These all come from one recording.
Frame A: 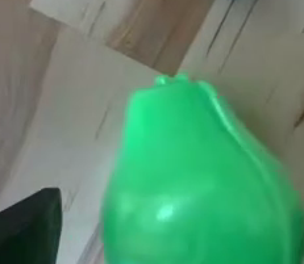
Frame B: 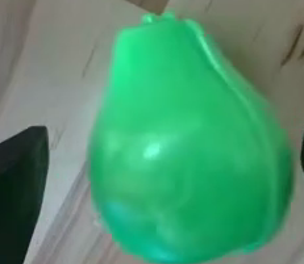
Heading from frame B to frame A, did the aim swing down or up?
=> up
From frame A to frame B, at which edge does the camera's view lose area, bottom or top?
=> top
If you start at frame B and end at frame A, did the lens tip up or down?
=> up
